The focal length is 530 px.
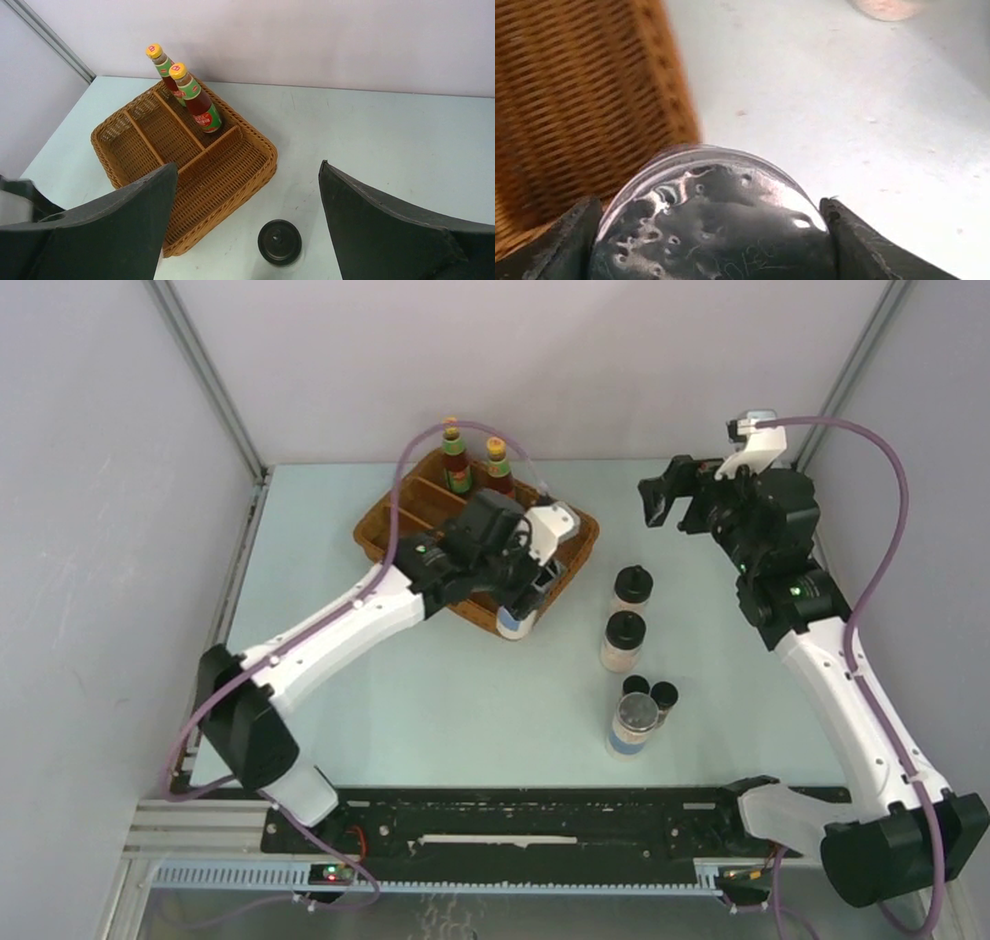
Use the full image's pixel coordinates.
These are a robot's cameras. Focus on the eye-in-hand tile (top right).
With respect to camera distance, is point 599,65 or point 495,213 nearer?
point 495,213

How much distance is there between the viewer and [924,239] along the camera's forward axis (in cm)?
34.9

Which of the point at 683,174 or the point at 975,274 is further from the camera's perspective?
the point at 975,274

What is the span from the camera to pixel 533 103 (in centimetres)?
34.1

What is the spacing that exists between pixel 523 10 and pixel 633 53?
7.9cm

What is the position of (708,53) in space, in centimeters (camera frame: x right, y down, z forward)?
(-2.3, -5.7, 34.6)

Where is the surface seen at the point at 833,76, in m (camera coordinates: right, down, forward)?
(0.058, -0.041, 0.345)

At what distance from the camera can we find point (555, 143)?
342 millimetres

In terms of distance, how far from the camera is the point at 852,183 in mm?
348

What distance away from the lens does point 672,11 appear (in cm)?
34.5

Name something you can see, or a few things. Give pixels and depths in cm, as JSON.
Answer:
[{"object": "wicker tray", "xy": [651, 59], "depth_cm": 28.5}]

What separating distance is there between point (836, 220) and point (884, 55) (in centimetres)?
24.4

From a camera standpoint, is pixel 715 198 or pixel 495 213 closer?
pixel 715 198

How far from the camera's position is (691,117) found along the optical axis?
287mm

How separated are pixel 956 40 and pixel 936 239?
0.426ft

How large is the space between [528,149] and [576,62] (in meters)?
0.07

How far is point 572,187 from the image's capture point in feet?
1.12

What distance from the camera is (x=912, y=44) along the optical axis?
34.3 cm
